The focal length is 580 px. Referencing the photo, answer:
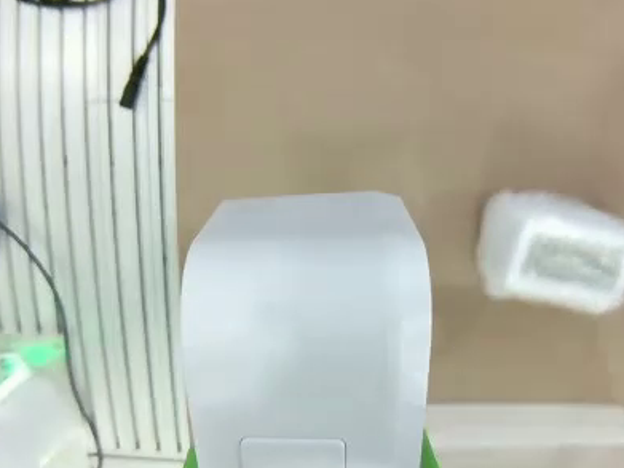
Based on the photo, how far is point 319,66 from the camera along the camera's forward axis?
1.633ft

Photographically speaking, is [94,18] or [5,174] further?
[5,174]

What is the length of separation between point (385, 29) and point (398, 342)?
433 millimetres

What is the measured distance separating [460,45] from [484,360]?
308mm

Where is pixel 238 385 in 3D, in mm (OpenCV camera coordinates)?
(-14, 29, 110)

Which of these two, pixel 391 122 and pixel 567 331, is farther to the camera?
pixel 567 331

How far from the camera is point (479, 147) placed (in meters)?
0.51

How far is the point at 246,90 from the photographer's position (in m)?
0.50

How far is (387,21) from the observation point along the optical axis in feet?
1.60

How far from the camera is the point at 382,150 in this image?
0.52 meters

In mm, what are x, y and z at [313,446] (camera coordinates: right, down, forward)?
(0, 43, 114)

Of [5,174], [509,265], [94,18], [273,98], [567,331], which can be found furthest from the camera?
[5,174]

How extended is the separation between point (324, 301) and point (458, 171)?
43.9cm

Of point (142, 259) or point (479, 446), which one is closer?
point (479, 446)

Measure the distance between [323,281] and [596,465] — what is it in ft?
2.14

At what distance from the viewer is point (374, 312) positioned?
0.11 m

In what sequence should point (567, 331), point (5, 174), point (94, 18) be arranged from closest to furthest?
point (567, 331)
point (94, 18)
point (5, 174)

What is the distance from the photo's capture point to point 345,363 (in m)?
0.11

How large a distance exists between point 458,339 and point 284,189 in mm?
226

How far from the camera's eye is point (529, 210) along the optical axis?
0.46 meters

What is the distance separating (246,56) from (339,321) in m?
0.43

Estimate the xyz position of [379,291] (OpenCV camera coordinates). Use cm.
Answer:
(1.2, 1.0, 10.6)

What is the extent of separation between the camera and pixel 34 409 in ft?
2.18
